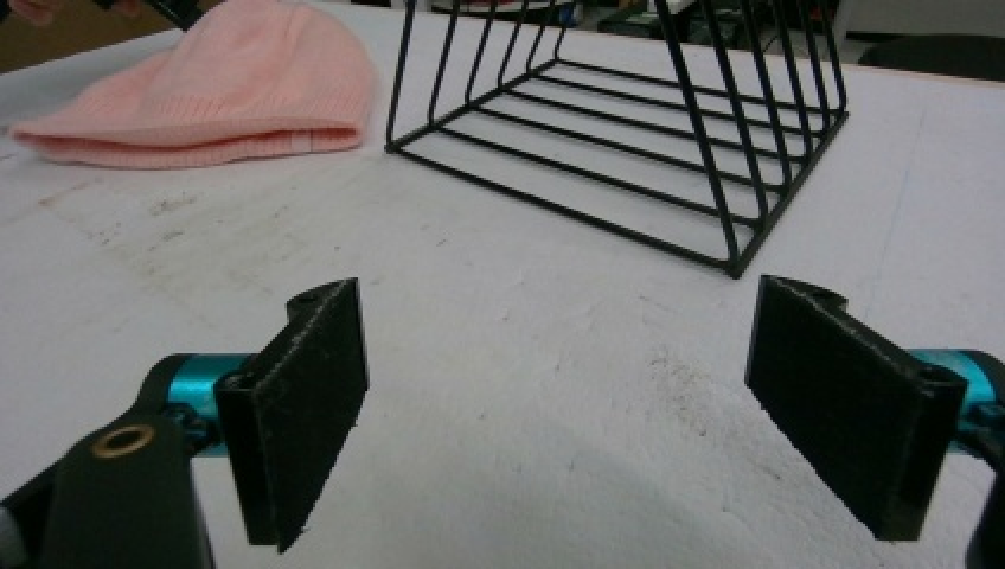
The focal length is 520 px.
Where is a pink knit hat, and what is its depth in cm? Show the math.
Location: (257, 91)
Opposite edges: (75, 99), (370, 65)
Apparent span = sqrt((370 - 75)^2 + (99 - 65)^2) = 297 px
Physical span: about 18.0 cm
Depth = focal length * physical span / apparent span = 520 * 18.0 / 297 = 31.5 cm
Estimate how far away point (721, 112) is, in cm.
28.9
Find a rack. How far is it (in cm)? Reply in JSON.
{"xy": [667, 152], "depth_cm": 25.6}
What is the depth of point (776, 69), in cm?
33.1
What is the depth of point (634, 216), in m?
0.216
